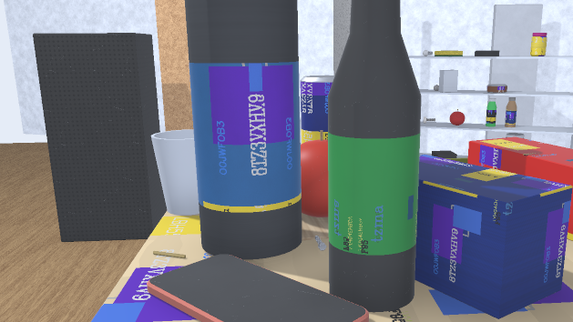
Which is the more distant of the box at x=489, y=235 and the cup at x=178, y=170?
The cup is further away.
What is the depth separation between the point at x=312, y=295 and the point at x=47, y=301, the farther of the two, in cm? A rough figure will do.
About 152 cm.
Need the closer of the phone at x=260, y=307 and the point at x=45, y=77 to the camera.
The phone at x=260, y=307.
